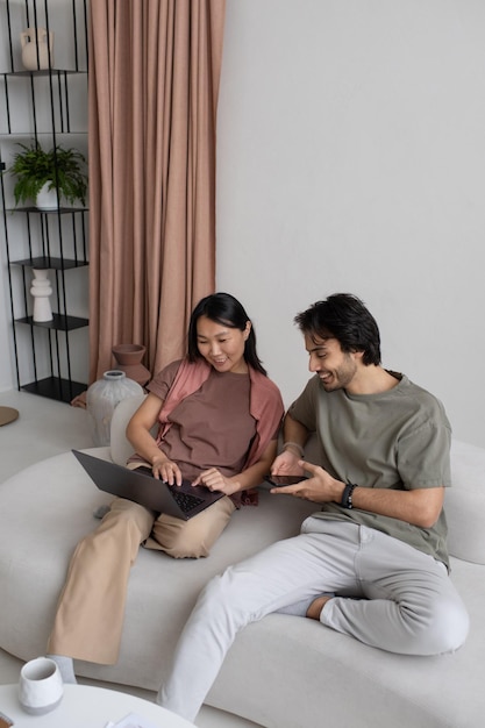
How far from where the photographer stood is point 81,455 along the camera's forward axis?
6.15ft

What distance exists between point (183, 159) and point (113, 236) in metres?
0.54

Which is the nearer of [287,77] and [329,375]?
[329,375]

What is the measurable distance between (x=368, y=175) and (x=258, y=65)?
65 cm

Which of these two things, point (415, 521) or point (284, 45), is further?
point (284, 45)

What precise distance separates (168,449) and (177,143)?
5.38 ft

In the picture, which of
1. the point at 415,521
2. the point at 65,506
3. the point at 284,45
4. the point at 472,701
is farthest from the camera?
the point at 284,45

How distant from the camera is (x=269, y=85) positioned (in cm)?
313

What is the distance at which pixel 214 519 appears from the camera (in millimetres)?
1988

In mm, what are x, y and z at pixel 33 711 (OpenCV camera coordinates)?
(-342, 568, 1280)

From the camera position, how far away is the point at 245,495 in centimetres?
218

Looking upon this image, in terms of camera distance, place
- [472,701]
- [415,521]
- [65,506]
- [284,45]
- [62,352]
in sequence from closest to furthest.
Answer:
[472,701] < [415,521] < [65,506] < [284,45] < [62,352]

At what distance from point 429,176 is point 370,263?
0.40 metres

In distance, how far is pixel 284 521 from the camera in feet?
6.86

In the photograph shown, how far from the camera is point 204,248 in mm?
3436

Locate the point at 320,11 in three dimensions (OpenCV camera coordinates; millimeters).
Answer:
(292, -1323, 2936)

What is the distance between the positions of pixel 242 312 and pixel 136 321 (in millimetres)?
1619

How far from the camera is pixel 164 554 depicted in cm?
194

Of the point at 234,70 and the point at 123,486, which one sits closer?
the point at 123,486

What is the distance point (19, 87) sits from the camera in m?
3.96

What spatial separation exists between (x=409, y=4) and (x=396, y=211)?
2.34 feet

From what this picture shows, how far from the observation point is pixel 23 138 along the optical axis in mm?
4020

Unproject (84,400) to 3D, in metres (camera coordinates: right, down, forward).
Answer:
(-0.80, 0.18, 3.94)
